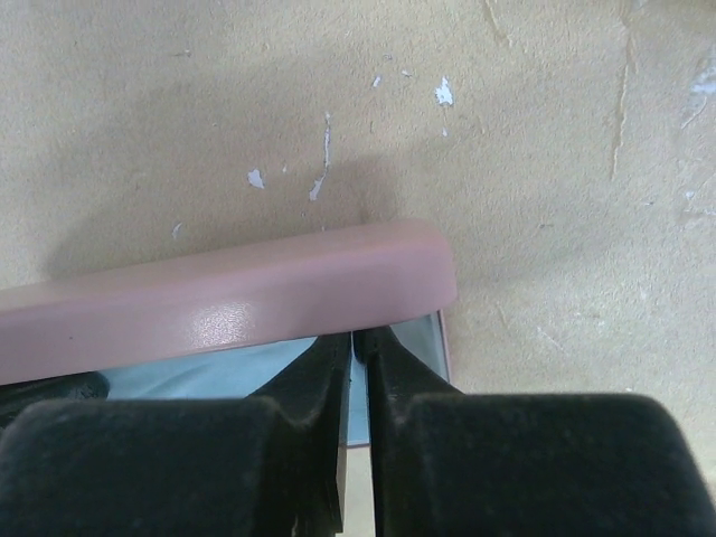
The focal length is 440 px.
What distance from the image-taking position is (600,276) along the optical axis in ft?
0.53

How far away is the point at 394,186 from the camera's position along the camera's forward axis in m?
0.15

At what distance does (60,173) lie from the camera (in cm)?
16.0

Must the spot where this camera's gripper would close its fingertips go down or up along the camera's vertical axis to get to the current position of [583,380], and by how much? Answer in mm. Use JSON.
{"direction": "down", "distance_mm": 26}

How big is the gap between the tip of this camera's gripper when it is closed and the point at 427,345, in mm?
34

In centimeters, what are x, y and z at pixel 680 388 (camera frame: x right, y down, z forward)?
(12.4, 4.5, 17.0)

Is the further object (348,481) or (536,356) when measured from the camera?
(348,481)

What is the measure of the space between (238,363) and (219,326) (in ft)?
0.27

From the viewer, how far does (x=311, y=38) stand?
0.14 meters

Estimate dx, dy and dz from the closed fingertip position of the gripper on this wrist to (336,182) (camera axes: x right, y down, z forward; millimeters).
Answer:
(-9, -48, 6)

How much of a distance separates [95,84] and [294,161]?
0.07m

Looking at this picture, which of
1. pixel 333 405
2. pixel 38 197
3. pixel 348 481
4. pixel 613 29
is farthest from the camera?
pixel 348 481

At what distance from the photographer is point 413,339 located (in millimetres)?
168

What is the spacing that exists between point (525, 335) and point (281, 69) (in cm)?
13.0

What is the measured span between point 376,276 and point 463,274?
7.3 cm

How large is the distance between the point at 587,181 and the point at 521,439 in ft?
0.47

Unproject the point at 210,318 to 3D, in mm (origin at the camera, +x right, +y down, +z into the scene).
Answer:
(-34, 10, 97)

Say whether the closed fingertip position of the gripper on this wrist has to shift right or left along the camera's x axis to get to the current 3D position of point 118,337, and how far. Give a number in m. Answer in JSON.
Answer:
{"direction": "left", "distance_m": 0.055}

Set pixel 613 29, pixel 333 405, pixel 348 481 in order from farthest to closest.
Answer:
1. pixel 348 481
2. pixel 613 29
3. pixel 333 405

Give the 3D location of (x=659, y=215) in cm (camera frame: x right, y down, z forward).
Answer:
(10.4, -2.1, 15.3)

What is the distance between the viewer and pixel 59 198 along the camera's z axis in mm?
163

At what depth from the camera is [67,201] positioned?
0.16 m

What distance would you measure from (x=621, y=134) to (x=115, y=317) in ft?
0.53

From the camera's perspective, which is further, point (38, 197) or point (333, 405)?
point (38, 197)

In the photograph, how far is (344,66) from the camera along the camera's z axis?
145mm

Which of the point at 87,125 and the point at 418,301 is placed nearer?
the point at 418,301

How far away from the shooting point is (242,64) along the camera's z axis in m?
0.15
